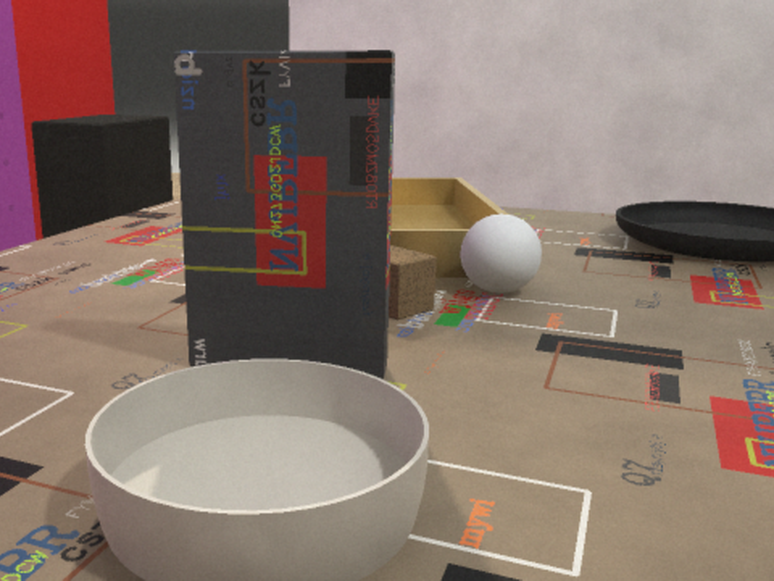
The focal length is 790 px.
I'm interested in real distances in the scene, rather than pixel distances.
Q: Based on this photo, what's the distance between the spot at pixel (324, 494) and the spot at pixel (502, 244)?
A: 22 centimeters
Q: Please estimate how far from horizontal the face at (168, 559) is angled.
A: 83 deg
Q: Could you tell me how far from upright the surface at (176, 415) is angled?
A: 7 deg
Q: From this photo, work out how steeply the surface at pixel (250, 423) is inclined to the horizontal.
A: 1 deg
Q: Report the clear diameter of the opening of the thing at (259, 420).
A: 9 centimeters
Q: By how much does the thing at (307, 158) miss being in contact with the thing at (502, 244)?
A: 11 centimeters
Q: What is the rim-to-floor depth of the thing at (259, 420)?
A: 2 centimeters
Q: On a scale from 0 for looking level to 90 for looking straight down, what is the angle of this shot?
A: 16 deg
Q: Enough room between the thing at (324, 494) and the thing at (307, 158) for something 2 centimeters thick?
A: Yes
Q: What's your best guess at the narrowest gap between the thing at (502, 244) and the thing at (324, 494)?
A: 17 centimeters
